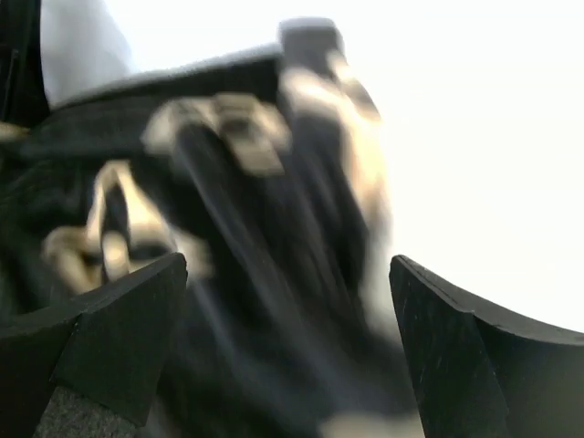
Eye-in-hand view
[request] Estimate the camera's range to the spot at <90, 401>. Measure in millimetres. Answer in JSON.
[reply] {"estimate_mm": 83}
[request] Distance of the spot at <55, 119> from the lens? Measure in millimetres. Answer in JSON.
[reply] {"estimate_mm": 300}
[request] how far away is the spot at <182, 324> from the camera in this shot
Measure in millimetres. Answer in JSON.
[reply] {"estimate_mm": 226}
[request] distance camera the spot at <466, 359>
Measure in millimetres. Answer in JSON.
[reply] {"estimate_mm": 79}
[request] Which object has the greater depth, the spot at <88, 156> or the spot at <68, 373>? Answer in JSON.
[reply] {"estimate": "spot at <88, 156>"}
